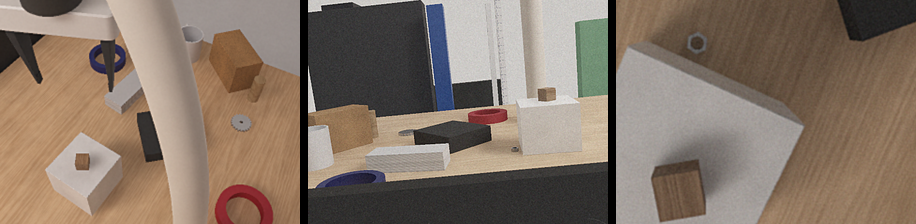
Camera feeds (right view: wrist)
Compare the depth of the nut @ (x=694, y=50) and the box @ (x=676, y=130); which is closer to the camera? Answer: the box
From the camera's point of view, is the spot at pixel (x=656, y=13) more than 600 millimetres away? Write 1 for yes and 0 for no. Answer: 0
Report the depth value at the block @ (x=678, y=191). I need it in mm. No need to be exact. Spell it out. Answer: two hundred seventy-nine millimetres
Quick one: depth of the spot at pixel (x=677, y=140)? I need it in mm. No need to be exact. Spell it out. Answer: three hundred millimetres
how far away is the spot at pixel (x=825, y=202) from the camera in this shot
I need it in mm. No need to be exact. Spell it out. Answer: four hundred ten millimetres
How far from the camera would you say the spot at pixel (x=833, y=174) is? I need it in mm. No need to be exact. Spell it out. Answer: four hundred eight millimetres
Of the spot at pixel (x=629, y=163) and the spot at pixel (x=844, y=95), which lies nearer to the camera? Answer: the spot at pixel (x=629, y=163)
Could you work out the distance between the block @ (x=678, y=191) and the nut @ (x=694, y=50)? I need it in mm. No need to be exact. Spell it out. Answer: one hundred twenty-seven millimetres
